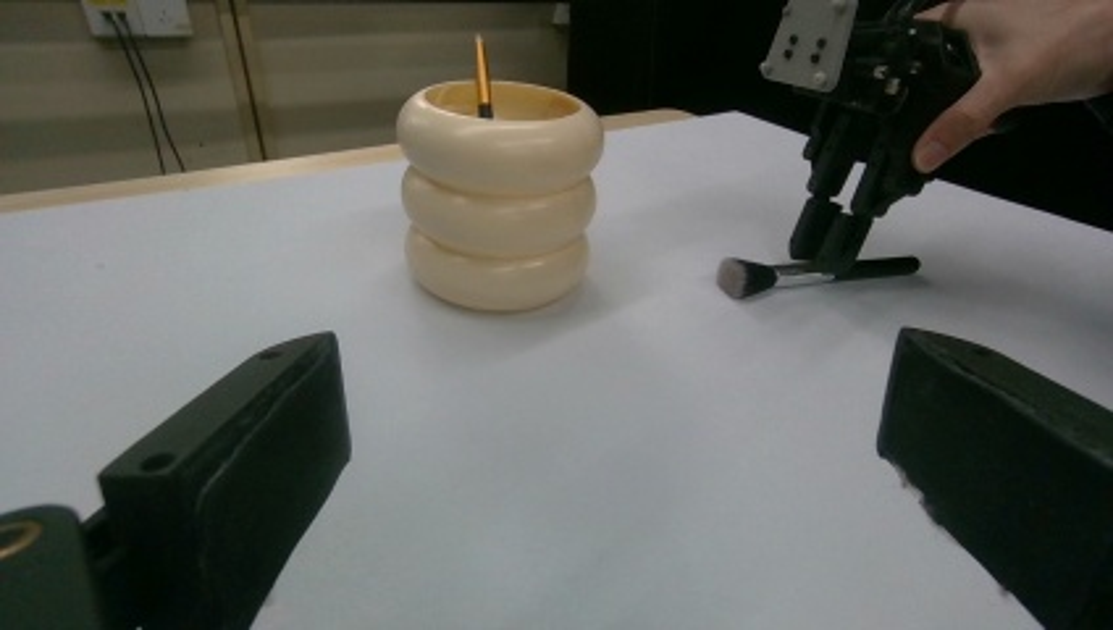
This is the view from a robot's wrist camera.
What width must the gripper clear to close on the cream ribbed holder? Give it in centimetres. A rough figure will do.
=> 10cm
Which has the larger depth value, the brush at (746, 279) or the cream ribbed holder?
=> the brush
